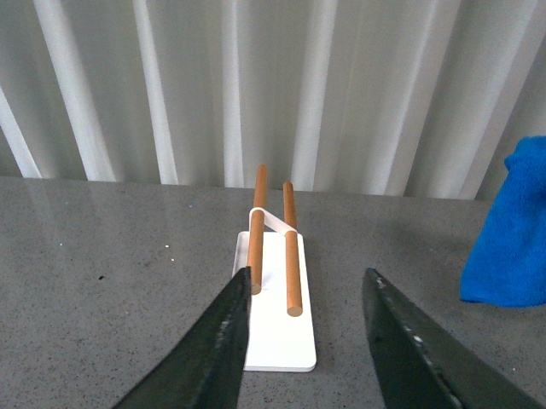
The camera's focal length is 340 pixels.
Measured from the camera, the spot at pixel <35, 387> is 0.347 m away.
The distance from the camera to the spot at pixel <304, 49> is 0.591 m.
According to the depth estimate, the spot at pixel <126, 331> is 0.409 m from the camera.
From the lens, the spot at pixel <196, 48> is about 0.609 m away.
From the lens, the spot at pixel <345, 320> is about 0.435 m away.
